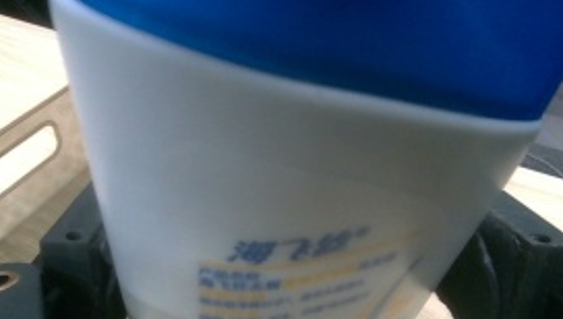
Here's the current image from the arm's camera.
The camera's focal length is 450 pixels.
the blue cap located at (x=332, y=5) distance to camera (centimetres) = 4.0
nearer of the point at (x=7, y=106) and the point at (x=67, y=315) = point at (x=67, y=315)
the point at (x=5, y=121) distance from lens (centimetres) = 39.9
